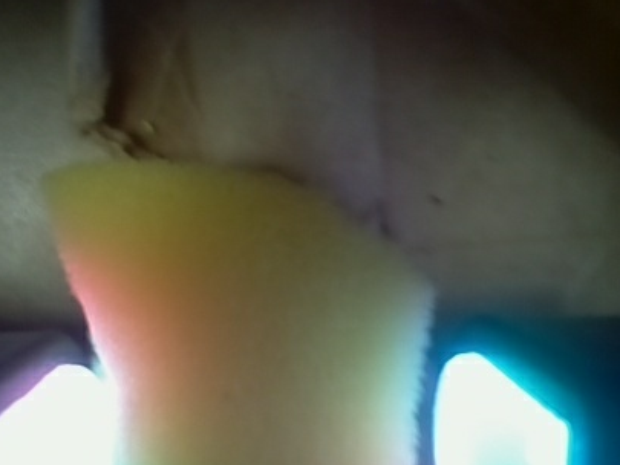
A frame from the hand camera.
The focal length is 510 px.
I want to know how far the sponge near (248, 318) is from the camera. 3.1in
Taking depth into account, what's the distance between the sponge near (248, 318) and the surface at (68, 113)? 1.6in
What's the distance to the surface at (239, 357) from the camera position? 3.2in
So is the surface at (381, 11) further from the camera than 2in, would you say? yes
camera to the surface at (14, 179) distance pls 2.8in
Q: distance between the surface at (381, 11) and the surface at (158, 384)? 2.7in
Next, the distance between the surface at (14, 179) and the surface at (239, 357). 1.7in
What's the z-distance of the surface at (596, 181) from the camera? 3.4in
